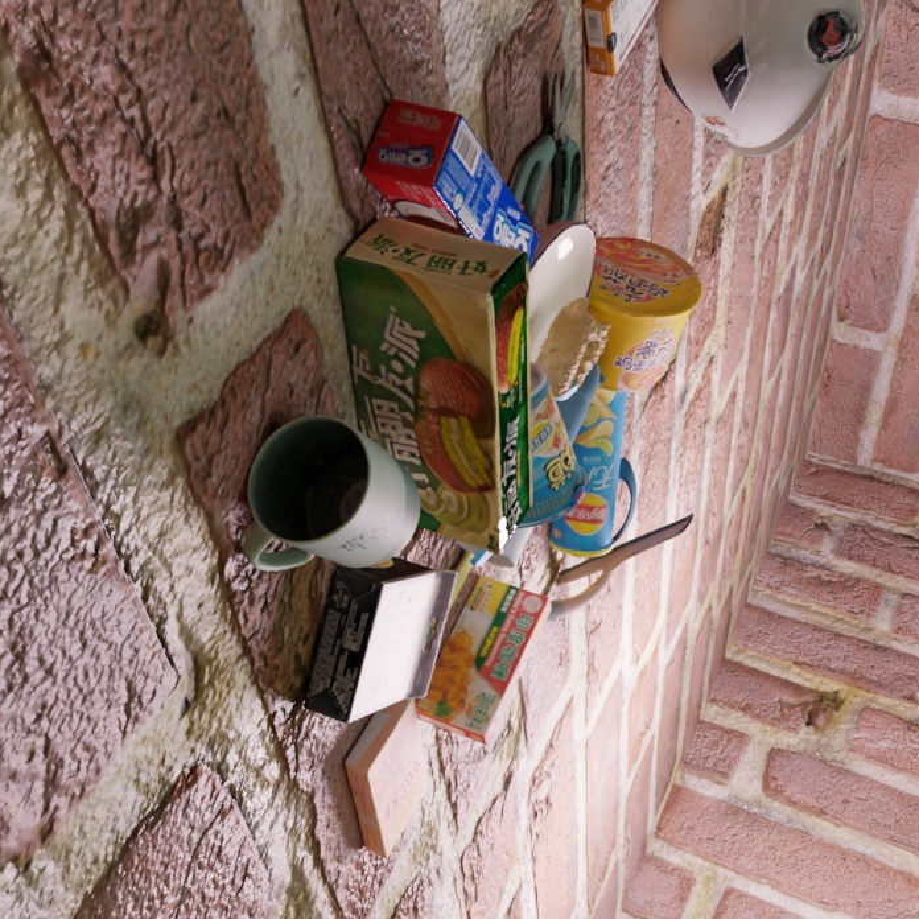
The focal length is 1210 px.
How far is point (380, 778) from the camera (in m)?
1.087
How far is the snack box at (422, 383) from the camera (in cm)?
86.1
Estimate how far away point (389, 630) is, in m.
0.933
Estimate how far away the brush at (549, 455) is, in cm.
106.8
